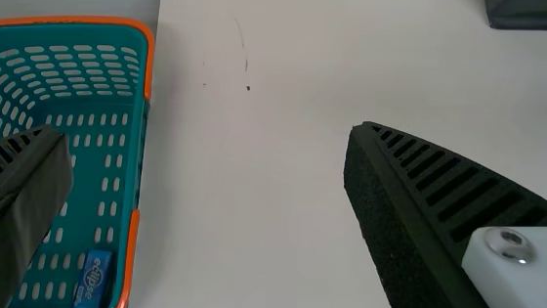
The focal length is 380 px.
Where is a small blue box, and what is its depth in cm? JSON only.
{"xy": [94, 277], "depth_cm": 50.3}
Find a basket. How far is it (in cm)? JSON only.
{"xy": [1, 77], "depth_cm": 54.4}
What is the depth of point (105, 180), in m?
0.59
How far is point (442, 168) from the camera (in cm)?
8.8
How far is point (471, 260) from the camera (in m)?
0.07
